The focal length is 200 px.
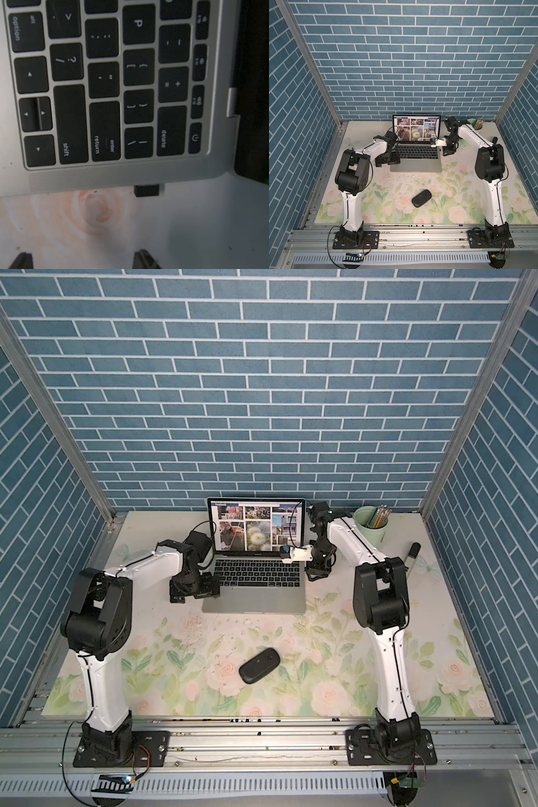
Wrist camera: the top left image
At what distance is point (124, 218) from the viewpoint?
0.139m

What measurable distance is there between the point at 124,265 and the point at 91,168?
0.077 meters

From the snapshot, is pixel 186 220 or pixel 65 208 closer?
pixel 65 208

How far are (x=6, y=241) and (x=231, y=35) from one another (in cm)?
17.5

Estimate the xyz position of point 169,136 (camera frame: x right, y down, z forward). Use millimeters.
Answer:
(18, 1, 128)

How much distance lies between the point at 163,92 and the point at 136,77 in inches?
0.67

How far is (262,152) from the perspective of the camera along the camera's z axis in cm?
12.9

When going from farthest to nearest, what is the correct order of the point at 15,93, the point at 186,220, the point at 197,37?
the point at 186,220
the point at 197,37
the point at 15,93

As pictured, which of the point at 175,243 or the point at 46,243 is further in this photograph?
the point at 175,243

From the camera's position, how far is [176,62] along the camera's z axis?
0.395 ft

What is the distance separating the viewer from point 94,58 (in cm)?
10.6

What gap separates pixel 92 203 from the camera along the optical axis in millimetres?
130

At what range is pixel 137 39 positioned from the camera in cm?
11.1

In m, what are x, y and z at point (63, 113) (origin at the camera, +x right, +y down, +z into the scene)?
(-0.039, -0.011, 0.106)

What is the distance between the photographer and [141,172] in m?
0.128

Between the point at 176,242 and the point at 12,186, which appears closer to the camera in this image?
the point at 12,186

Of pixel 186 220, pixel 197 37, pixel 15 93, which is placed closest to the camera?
pixel 15 93

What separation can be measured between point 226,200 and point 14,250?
147mm

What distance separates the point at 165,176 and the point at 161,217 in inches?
1.24

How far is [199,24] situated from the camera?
4.74 inches

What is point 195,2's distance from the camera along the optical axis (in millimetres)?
117

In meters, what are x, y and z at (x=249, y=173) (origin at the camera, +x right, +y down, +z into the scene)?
(0.060, 0.021, 0.136)

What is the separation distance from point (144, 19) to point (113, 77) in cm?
2.9
